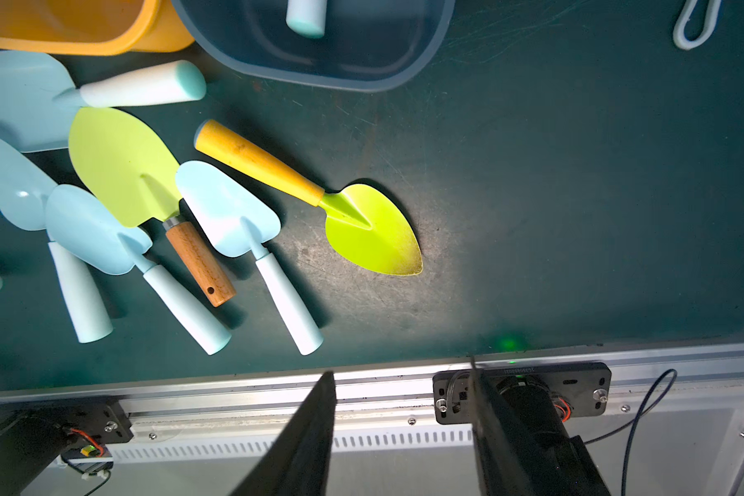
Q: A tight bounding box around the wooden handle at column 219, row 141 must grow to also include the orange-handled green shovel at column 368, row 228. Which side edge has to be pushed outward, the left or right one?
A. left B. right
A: B
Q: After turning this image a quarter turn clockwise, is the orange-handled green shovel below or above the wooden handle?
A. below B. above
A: A
